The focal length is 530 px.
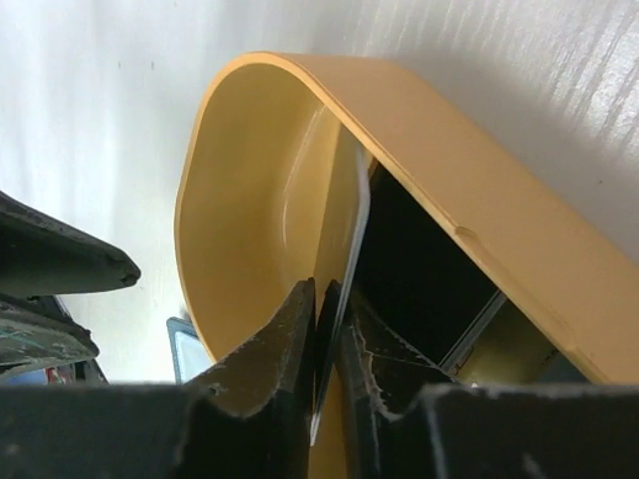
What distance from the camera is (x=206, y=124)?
0.152m

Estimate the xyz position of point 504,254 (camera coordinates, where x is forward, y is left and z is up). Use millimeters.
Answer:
(93, -33, -3)

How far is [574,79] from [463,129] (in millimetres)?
26

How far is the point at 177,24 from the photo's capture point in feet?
0.768

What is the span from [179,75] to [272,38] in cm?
7.5

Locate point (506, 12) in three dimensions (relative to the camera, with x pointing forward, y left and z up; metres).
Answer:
(0.118, -0.043, 0.051)

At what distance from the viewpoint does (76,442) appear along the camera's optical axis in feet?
0.106

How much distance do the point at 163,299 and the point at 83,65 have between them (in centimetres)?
15.9

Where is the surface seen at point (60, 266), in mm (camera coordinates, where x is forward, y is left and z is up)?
(171, 82, -9)

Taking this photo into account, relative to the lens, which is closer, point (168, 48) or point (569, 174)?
point (569, 174)

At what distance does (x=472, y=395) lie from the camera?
0.112ft

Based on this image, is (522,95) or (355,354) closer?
(355,354)

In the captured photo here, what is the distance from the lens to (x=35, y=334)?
0.146 m

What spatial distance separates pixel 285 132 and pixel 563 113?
0.272ft

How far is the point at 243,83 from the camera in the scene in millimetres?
143

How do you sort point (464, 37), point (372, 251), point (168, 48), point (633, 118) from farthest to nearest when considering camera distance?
1. point (168, 48)
2. point (372, 251)
3. point (464, 37)
4. point (633, 118)

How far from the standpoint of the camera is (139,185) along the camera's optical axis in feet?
0.999

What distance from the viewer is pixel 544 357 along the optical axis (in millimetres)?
123

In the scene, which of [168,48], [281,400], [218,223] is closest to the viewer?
[281,400]

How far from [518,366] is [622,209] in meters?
0.044

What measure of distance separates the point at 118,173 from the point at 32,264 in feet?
0.535

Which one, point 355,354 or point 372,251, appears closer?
point 355,354

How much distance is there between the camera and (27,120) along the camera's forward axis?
47.0 cm
